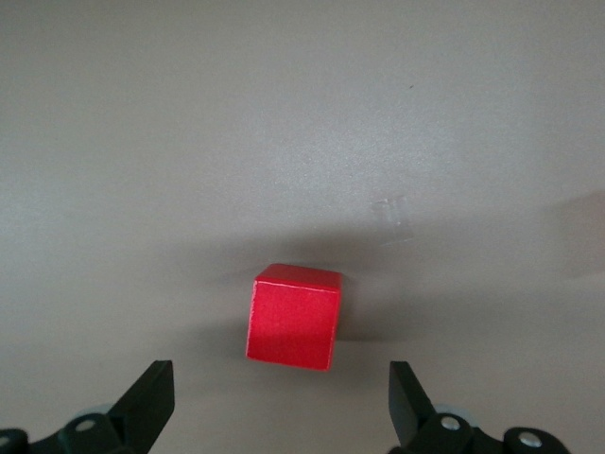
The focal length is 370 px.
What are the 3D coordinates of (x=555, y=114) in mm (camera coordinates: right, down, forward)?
(160, -74, 232)

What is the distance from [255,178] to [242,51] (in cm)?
8.5

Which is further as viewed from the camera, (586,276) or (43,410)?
(43,410)

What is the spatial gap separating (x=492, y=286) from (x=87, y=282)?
0.28m

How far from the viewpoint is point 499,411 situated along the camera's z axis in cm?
24.8

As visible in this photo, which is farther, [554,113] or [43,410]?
[43,410]

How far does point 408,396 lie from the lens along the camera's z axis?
0.12 metres

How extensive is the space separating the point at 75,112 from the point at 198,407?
228 millimetres

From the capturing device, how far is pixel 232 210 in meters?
0.25

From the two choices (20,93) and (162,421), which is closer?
(162,421)

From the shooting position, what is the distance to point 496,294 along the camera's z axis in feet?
0.80

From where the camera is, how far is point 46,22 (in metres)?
0.25

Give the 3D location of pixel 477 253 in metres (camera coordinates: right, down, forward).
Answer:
(0.114, 0.015, 0.242)

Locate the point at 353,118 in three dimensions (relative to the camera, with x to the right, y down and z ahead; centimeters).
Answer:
(3.1, -7.4, 24.2)

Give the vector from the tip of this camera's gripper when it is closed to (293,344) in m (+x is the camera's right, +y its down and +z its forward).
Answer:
(0.004, 0.002, 0.043)

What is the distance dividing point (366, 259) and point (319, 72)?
12.8 centimetres

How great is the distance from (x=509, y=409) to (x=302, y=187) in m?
0.21

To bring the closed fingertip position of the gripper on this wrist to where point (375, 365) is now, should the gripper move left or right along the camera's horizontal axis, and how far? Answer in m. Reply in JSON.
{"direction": "right", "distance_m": 0.059}

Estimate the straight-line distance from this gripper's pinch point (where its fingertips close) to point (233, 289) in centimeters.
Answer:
10.3

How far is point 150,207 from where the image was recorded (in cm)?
25.7

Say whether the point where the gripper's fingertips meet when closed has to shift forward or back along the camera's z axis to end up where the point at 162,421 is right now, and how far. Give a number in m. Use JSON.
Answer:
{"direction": "back", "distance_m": 0.026}

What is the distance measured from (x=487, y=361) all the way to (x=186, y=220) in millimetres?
227

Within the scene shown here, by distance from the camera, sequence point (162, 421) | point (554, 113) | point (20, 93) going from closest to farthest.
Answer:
point (162, 421) < point (554, 113) < point (20, 93)

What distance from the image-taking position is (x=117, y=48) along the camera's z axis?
0.819 feet

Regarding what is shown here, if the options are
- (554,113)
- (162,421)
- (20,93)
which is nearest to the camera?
(162,421)

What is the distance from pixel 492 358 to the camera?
0.25 m

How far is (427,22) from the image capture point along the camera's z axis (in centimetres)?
23.3
